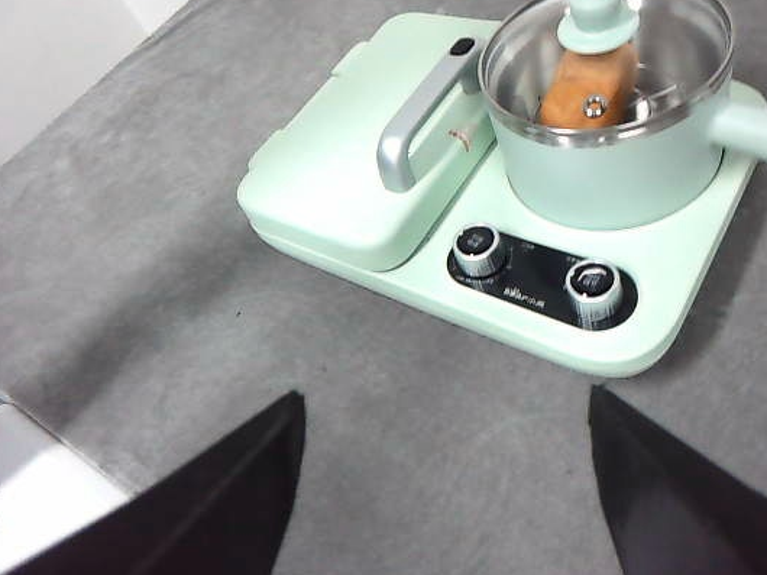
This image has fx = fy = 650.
Q1. whats the distance to the steamer at pixel (620, 177) from the gripper fingers
A1. 30.5 cm

Q2. Which way should you move, and how far in each direction, so you point directly at the orange-brown potato at pixel (576, 90)?
A2. right: 8.5 cm, then up: 1.9 cm

Q3. The lid at pixel (676, 34) right of the gripper?
A3. yes

Q4. In image space from the wrist cam, does the gripper go up or down toward the lid at pixel (676, 34)?
A4. up

